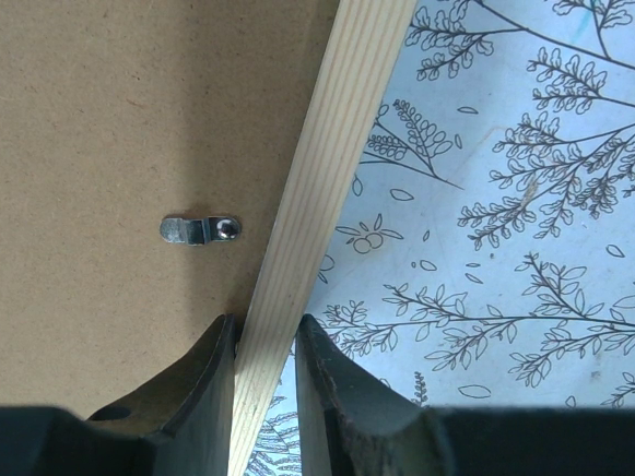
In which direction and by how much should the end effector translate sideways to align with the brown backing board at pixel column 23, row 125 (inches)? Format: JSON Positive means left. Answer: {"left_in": 2.7}
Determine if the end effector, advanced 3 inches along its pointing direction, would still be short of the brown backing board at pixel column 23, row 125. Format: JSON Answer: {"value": false}
